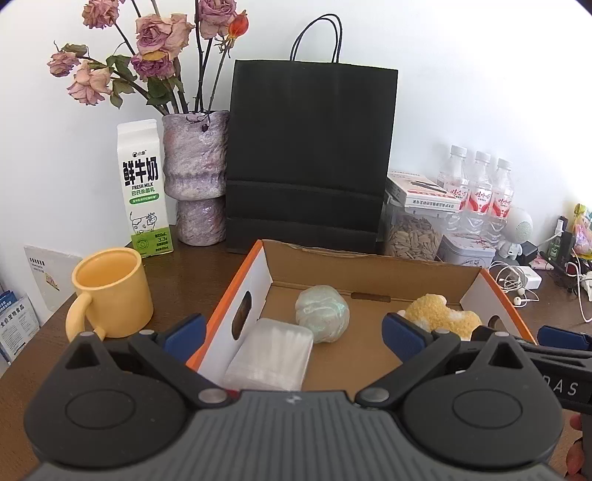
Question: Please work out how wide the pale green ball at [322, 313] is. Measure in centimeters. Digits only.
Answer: 6.4

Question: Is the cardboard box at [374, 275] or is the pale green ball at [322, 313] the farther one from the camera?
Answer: cardboard box

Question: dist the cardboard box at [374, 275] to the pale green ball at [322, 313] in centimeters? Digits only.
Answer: 12.9

